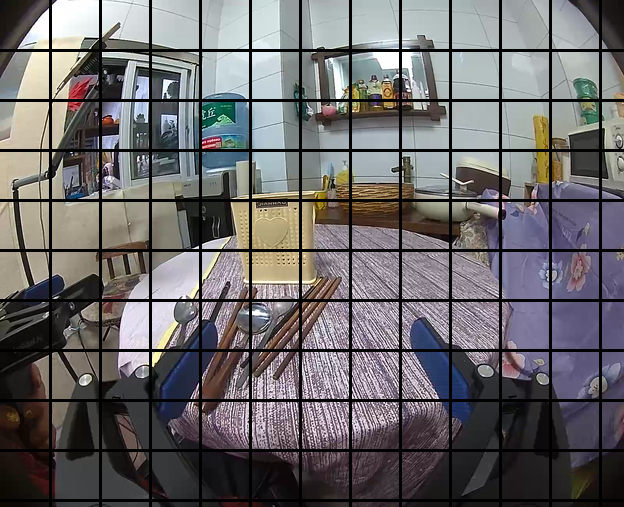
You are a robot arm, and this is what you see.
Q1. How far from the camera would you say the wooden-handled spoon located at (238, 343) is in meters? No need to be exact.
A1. 0.26 m.

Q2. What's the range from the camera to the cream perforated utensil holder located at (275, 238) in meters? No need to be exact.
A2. 0.39 m.

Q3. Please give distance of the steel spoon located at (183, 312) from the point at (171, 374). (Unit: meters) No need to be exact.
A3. 0.27 m.

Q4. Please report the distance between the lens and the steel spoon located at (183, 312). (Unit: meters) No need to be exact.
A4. 0.30 m.

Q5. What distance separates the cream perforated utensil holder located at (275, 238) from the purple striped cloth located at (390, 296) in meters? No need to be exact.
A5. 0.21 m.

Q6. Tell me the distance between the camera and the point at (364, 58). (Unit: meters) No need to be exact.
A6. 1.10 m.

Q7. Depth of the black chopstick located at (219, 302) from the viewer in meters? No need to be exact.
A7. 0.35 m.

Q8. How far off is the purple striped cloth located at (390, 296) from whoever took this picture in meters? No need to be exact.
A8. 0.35 m.

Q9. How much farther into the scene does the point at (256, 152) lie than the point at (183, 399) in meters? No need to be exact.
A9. 1.09 m.

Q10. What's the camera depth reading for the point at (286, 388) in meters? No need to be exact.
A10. 0.19 m.

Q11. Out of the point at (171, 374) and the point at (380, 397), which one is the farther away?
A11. The point at (380, 397).

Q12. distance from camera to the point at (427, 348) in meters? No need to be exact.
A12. 0.09 m.

